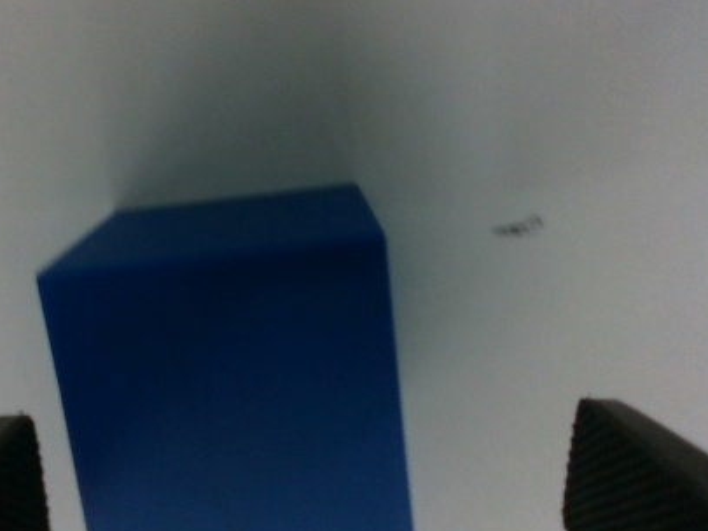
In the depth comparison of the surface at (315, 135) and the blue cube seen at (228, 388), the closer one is the blue cube seen at (228, 388).
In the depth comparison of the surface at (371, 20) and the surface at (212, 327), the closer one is the surface at (212, 327).
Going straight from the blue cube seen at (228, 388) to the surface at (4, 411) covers 6.6 cm.
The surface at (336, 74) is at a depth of 15.5 cm.
